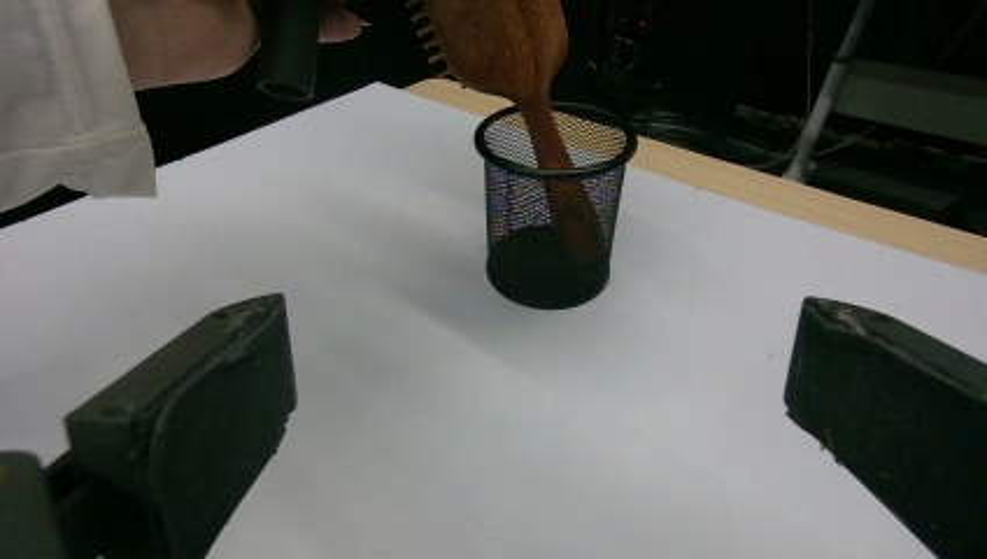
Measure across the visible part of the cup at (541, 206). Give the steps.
Actual span: about 7.5 cm
Endpoints: (486, 212), (618, 200)
Span in the image = sqrt((618 - 486)^2 + (212 - 200)^2) = 133 px
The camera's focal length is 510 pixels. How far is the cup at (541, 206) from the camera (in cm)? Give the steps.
Depth = focal length * actual span / span in the image = 510 * 7.5 / 133 = 28.8 cm
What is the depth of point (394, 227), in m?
0.39
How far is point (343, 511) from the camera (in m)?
0.23
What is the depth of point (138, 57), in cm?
19.2
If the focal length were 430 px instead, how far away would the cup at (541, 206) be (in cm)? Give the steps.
Depth = focal length * actual span / span in the image = 430 * 7.5 / 133 = 24.2 cm
